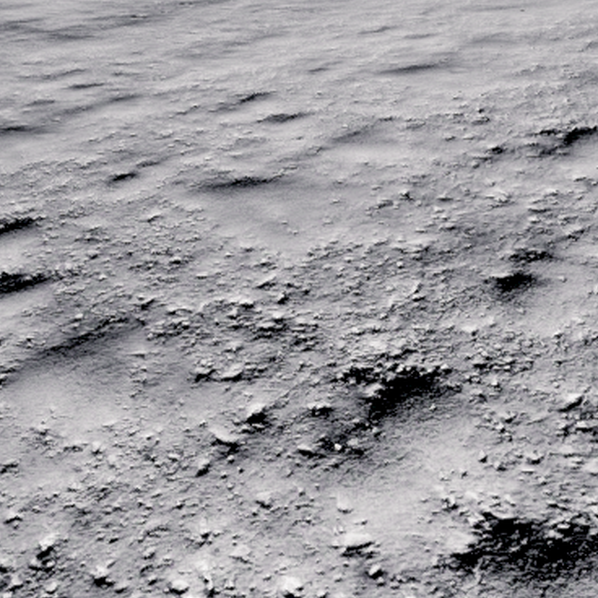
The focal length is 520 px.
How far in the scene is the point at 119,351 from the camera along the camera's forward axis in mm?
3525

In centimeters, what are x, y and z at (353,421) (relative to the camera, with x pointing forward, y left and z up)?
(300, -30, -71)

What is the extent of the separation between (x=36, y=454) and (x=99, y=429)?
0.38 m

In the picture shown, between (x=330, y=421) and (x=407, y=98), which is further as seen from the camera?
(x=407, y=98)

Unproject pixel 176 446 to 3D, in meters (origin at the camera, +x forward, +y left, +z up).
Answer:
(2.89, 0.72, -0.85)

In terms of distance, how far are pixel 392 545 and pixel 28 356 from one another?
2.71 meters

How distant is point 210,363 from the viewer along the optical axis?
3411mm

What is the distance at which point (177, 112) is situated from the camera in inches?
292

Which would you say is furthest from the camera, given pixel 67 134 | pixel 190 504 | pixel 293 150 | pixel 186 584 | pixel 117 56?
pixel 117 56

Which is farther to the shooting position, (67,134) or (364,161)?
(67,134)

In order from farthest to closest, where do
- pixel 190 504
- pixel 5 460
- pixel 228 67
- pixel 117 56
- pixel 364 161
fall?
pixel 117 56, pixel 228 67, pixel 364 161, pixel 5 460, pixel 190 504

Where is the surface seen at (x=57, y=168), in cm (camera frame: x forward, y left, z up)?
(610, 294, 157)

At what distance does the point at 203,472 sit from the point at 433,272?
232 cm

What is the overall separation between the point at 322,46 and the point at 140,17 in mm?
6238

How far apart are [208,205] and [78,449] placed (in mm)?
2896

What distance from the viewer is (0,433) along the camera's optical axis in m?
2.97

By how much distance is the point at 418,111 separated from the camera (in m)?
6.73

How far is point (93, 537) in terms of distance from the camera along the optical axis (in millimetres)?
2457

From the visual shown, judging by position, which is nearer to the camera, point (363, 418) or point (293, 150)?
point (363, 418)

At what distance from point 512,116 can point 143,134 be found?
4.47 m

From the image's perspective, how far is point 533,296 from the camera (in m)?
3.80

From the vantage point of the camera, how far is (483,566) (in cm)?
234

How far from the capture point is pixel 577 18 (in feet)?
31.4
